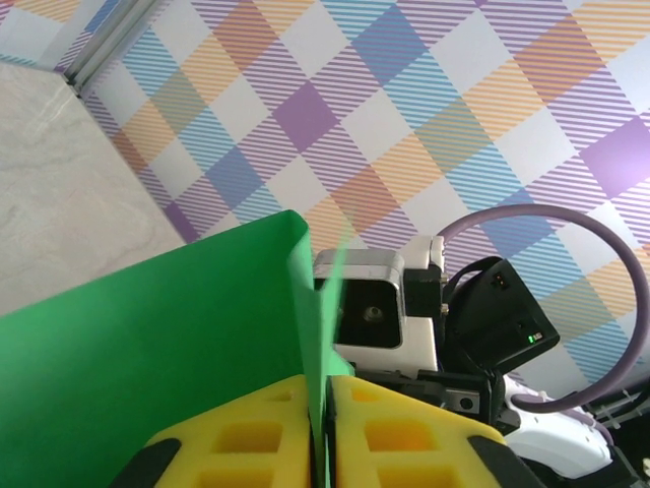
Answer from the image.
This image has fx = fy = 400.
Input: From this vantage point, how far off is pixel [60, 278]? Reply in plain English.
Output: The camera is 47.7 centimetres from pixel [60, 278].
Input: What is the distance between pixel [21, 189] and pixel [544, 273], measured point to point? Reply in plain English.
Output: 79.4 centimetres or so.
Input: Estimate the distance from the camera to pixel [512, 175]. Reply in plain English.
Output: Estimated at 64.7 centimetres.
Input: Compute the depth of pixel [544, 273] in camera coordinates. Reply in plain English.
Output: 67.7 centimetres, roughly.
Input: Check whether the distance from the camera to pixel [238, 49] exceeds 33 centimetres. Yes or no?
Output: Yes.
Input: How far away from the viewer does pixel [565, 243] sit? Reply in plain English.
Output: Around 65.7 centimetres.
